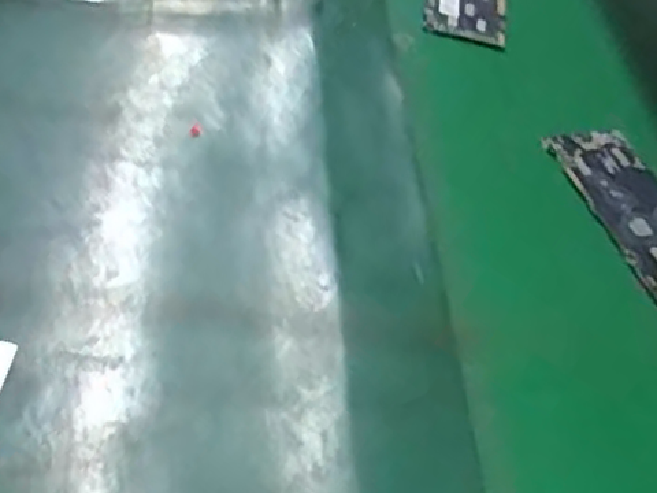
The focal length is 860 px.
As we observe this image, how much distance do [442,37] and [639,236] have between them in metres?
0.15

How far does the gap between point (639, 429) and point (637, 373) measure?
0.02 m

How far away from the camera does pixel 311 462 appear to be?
0.885ft

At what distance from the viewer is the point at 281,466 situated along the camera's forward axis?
0.27 metres

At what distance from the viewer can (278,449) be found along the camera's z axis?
27.4cm

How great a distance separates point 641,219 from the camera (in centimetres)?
37.0

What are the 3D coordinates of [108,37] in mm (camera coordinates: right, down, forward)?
(-104, -100, 410)

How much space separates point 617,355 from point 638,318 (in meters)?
0.03

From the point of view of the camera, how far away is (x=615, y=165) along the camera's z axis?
392 millimetres

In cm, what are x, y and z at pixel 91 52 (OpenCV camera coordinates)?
(-11.3, -9.2, 41.1)

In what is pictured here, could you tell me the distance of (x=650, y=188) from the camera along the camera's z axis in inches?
15.20

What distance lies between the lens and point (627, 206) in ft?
1.23

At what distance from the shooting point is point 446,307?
0.31 m

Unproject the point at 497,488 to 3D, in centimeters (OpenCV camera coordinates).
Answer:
(5.2, 7.3, 26.5)

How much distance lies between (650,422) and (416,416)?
0.285ft

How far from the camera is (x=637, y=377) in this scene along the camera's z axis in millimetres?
311
